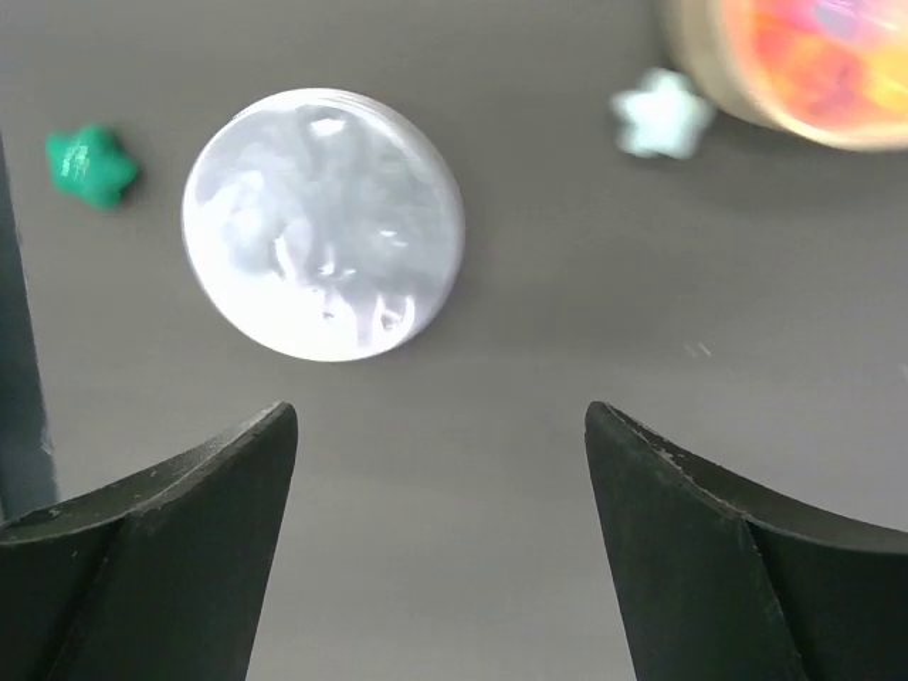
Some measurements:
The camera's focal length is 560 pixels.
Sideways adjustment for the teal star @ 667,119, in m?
Right: 0.065 m.
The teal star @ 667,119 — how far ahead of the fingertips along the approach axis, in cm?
6.9 cm.
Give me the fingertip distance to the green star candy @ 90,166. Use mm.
124 mm.
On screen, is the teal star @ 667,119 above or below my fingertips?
Above.
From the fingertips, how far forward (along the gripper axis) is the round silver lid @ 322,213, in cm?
5.7 cm.
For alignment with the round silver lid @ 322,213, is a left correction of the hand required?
Yes.
